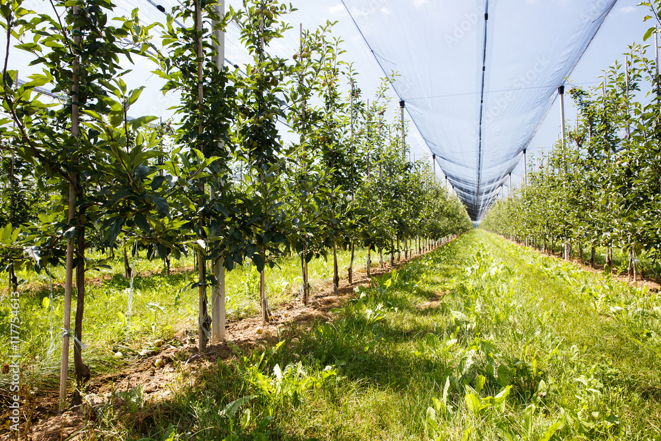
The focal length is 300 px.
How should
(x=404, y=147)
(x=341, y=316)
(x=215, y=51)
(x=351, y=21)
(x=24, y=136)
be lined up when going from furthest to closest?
(x=404, y=147) > (x=351, y=21) > (x=341, y=316) > (x=215, y=51) > (x=24, y=136)

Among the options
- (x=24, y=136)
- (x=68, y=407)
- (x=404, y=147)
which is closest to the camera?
(x=24, y=136)

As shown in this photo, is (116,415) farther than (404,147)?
No

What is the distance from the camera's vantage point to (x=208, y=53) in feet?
7.98

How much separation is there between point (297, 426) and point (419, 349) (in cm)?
116

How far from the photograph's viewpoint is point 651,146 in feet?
12.6

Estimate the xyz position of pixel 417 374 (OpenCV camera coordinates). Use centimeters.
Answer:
(59, 105, 207)

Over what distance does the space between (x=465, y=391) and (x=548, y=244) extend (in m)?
15.4

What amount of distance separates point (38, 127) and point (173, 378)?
67.8 inches

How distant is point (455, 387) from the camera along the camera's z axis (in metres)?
1.95

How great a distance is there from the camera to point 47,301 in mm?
3273

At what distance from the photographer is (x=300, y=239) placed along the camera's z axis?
2.56 metres

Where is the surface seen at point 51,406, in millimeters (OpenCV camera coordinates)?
(-1615, 1080, 1760)

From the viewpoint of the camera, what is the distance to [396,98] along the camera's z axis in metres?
8.77

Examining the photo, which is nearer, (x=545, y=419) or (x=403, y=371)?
(x=545, y=419)

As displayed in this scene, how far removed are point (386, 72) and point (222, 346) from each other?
696 cm

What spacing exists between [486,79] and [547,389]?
7.11m

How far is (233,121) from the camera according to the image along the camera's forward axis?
2.57 meters

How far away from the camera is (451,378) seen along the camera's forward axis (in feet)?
6.26

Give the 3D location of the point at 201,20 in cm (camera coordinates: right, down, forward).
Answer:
(-107, -165, 251)

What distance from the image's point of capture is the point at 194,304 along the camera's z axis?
12.3ft

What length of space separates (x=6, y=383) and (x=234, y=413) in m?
1.50
